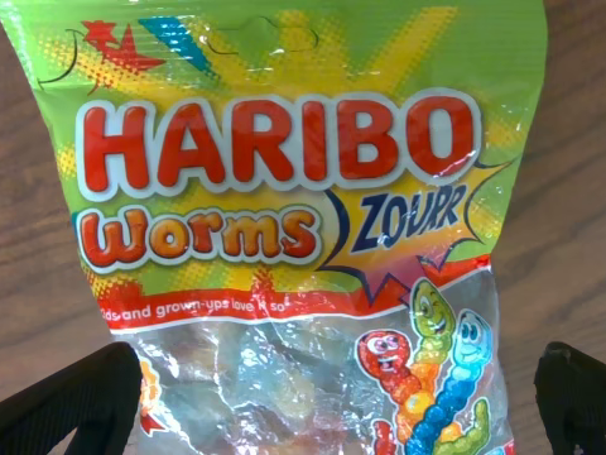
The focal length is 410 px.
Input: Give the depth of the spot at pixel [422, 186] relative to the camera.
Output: 11.0 cm
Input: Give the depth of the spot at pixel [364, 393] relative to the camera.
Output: 12.2 cm
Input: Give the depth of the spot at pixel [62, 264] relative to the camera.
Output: 15.4 cm
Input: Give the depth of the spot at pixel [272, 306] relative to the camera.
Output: 11.6 cm
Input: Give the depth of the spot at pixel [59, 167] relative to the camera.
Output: 11.8 cm
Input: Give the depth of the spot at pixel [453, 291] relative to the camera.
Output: 11.9 cm
